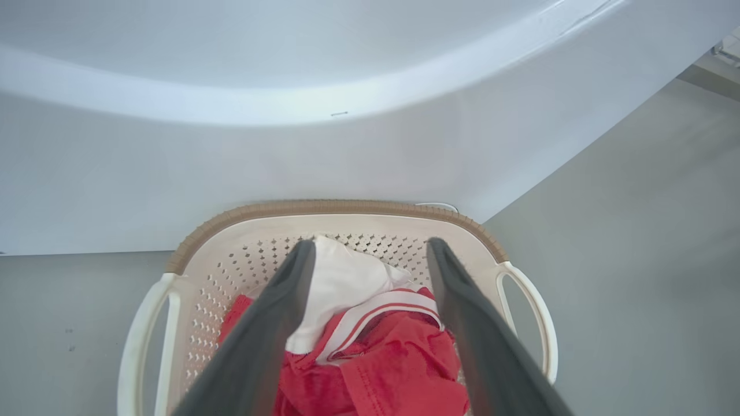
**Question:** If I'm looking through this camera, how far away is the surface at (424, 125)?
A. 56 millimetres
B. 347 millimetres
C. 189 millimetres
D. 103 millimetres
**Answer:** C. 189 millimetres

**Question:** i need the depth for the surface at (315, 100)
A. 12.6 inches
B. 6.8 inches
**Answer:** B. 6.8 inches

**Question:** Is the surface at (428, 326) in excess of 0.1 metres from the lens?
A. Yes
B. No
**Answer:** A. Yes

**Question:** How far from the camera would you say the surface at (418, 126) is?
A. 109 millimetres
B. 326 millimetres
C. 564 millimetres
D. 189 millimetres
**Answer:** D. 189 millimetres

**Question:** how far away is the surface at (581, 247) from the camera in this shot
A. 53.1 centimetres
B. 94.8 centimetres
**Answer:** A. 53.1 centimetres

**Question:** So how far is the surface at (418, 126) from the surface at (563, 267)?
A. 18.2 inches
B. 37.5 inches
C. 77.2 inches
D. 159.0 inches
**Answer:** A. 18.2 inches

